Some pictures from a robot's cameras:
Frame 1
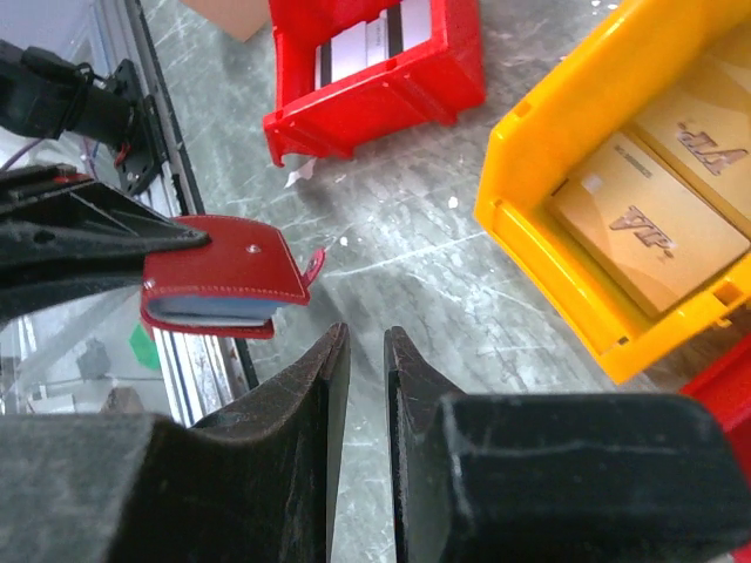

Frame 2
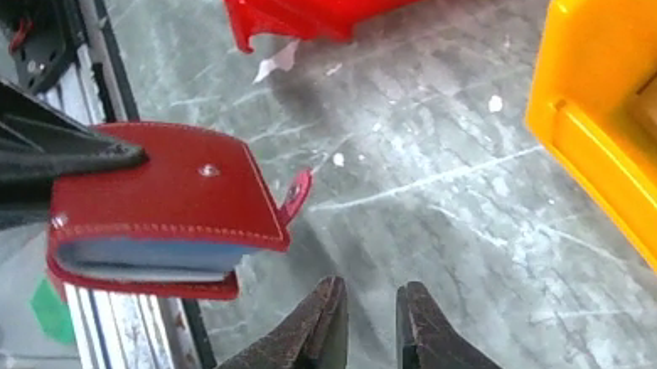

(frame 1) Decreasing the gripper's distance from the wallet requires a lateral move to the left.
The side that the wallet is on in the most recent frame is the left.
